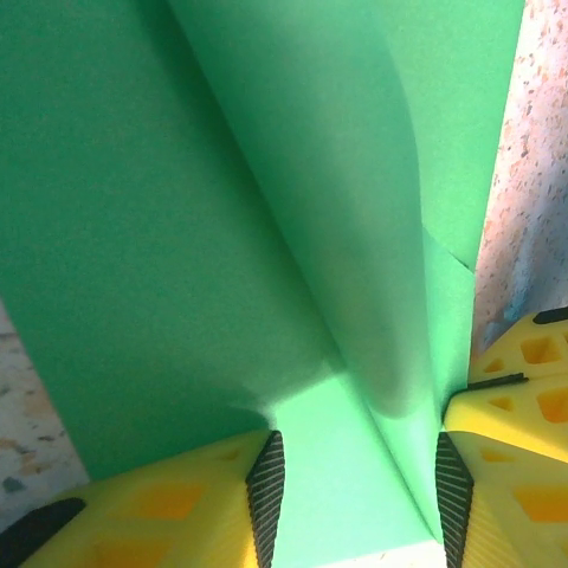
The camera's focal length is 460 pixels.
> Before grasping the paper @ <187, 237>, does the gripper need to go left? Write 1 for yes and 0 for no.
1
